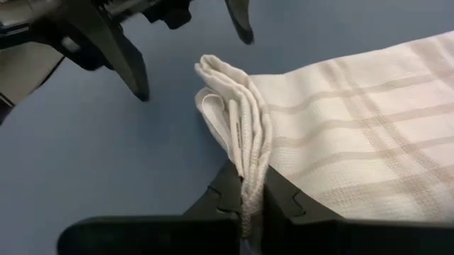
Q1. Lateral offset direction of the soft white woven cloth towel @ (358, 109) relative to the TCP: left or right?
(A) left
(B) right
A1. (B) right

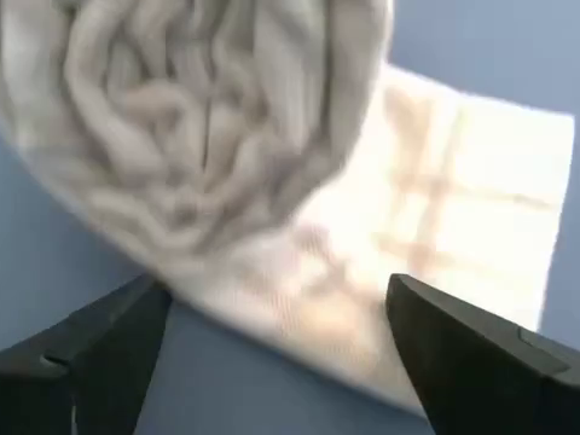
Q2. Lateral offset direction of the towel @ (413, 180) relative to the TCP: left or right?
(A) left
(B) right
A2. (B) right

